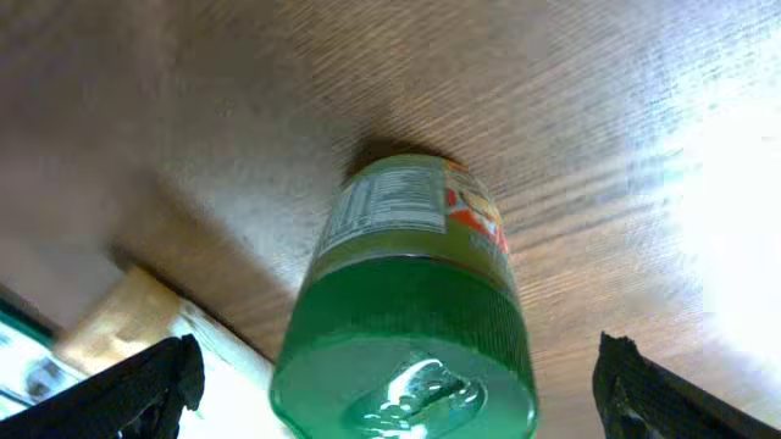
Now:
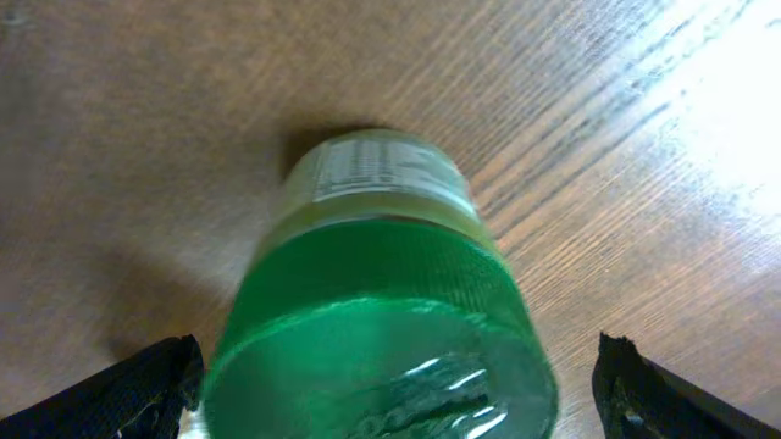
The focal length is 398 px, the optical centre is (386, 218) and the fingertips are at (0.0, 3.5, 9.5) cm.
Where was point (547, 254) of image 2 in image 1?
[554, 275]
